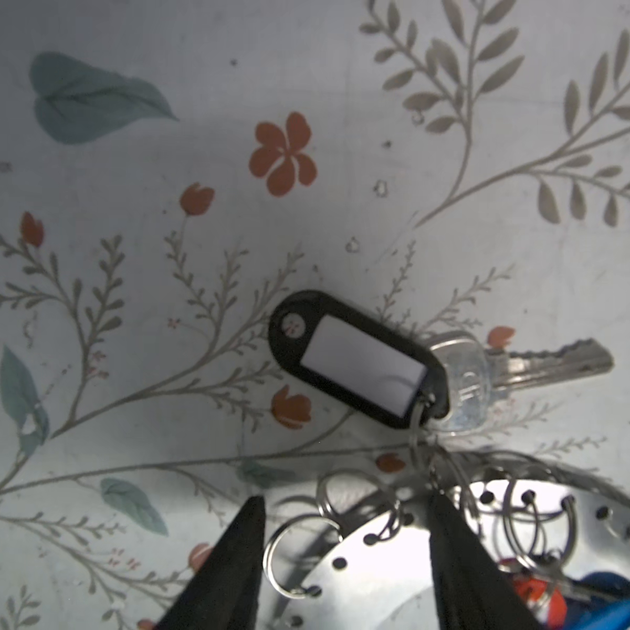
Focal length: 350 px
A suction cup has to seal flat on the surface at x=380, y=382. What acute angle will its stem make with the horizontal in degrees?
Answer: 88
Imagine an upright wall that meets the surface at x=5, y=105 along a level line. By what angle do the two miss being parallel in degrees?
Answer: 90
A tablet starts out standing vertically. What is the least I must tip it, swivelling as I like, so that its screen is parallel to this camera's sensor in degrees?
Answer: 77
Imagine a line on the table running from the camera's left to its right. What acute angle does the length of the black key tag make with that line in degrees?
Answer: 27
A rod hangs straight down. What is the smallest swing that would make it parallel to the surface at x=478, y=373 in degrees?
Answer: 89
